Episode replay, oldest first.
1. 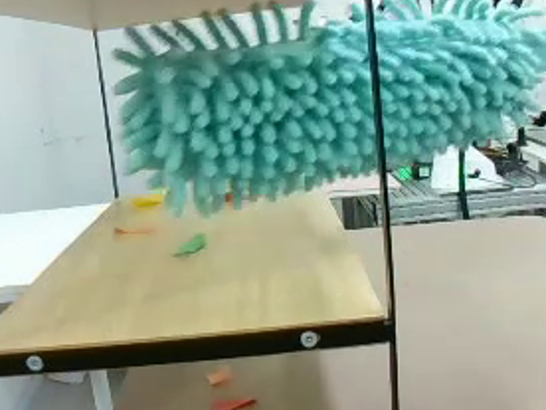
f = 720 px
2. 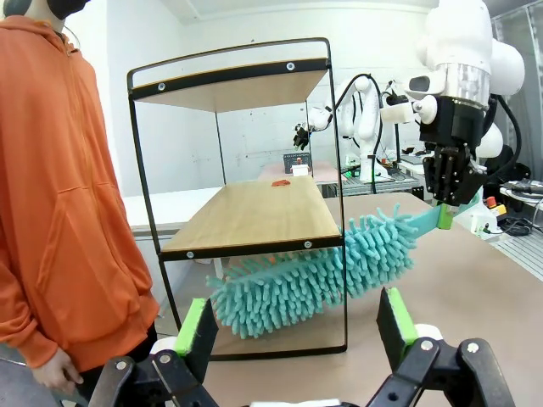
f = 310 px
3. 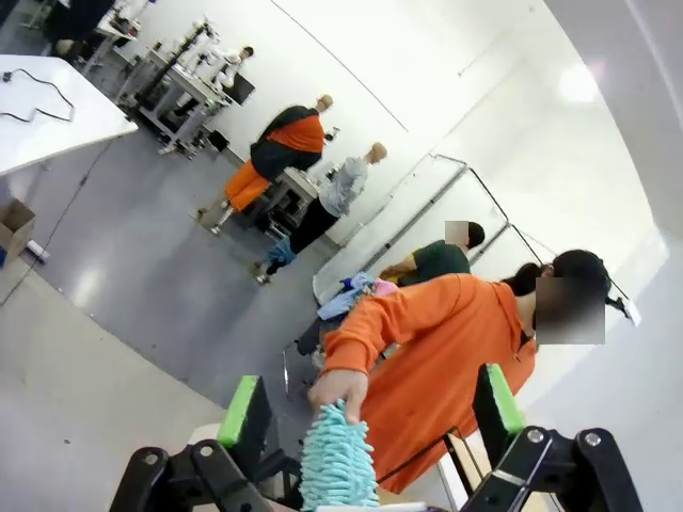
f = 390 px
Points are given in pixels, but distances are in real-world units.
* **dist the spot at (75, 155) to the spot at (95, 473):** 243.8 centimeters
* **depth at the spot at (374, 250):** 395.7 centimeters
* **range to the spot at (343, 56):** 508.6 centimeters
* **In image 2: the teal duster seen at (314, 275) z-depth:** 37.5 centimeters
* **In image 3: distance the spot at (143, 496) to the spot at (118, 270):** 240.1 centimeters
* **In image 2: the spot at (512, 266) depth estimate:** 46.5 centimeters
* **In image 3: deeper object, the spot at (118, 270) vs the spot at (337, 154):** the spot at (337, 154)
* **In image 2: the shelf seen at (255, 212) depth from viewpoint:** 43.3 centimeters
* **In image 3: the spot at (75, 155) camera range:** 246.6 centimeters
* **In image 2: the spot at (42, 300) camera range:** 34.9 centimeters
